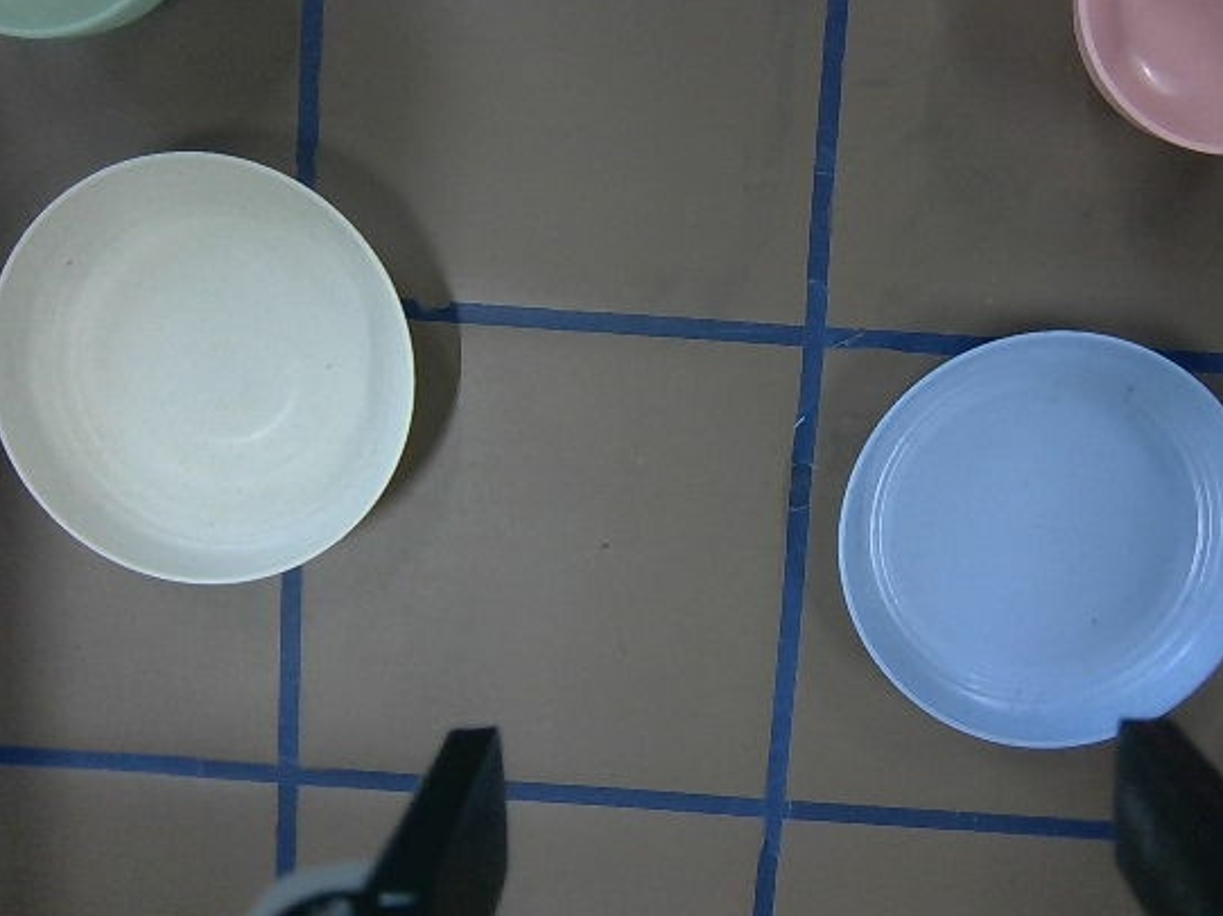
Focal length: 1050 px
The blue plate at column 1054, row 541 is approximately 20 centimetres in width.
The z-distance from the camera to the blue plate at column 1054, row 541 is 52 centimetres.
